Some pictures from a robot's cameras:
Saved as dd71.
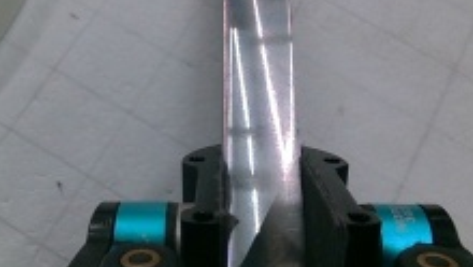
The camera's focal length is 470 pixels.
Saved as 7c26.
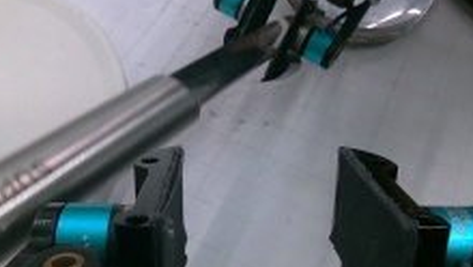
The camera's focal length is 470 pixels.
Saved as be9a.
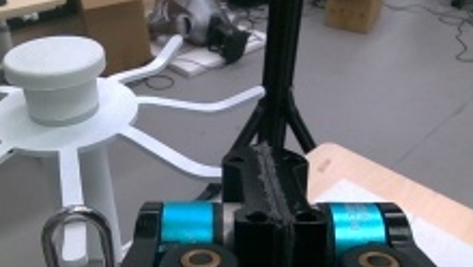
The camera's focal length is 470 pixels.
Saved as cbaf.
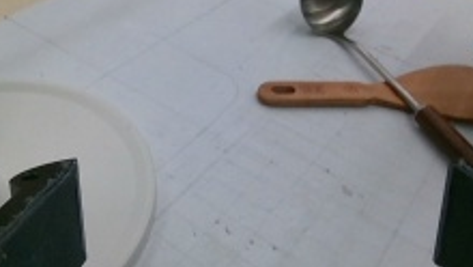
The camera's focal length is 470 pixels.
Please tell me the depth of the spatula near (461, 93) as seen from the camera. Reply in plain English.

Around 41.4 centimetres.

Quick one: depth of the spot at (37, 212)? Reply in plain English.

7.8 centimetres, roughly.

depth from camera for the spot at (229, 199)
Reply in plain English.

The depth is 30.6 centimetres.

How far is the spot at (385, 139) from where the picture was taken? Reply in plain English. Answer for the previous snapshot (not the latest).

Maybe 206.2 centimetres.

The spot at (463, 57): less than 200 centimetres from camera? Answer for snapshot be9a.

no

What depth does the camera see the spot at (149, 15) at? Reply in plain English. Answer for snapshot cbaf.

45.7 centimetres or so.

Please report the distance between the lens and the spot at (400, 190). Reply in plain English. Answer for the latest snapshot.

Around 33.2 centimetres.

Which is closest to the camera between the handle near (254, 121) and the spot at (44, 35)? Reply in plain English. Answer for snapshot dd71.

It's the handle near (254, 121).

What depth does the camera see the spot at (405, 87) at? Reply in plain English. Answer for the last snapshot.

About 41.2 centimetres.

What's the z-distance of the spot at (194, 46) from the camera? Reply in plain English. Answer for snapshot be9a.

266.6 centimetres, roughly.

